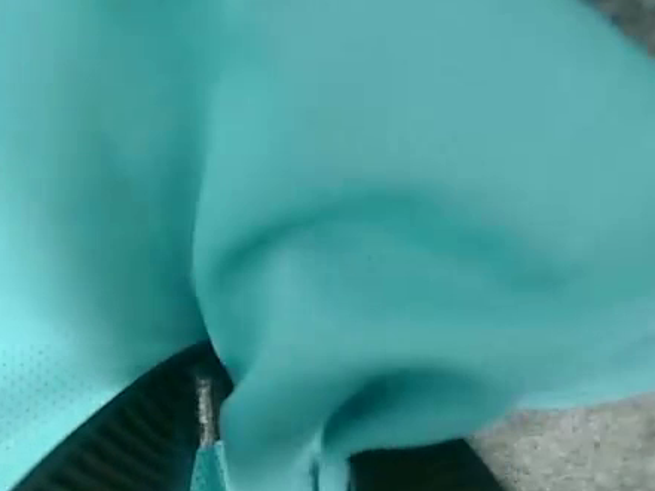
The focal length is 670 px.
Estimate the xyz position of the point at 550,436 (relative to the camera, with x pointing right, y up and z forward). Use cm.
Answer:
(4.1, -3.5, 12.4)

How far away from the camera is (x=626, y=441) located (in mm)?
124

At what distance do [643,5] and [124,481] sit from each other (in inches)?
3.77

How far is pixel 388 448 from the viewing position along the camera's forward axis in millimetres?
101

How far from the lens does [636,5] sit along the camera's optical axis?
0.303 ft

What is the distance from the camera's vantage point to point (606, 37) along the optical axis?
0.091m

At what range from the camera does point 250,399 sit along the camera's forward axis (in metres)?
0.112

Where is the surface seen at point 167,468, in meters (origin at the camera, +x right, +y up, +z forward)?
(-0.023, -0.032, 0.095)

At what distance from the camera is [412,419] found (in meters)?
0.107

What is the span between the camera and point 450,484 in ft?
0.303

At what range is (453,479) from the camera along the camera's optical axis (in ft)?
0.305

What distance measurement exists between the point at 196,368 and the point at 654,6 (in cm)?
9.0

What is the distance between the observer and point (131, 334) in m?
0.126

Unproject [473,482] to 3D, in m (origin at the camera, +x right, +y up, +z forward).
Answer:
(0.020, -0.033, 0.093)
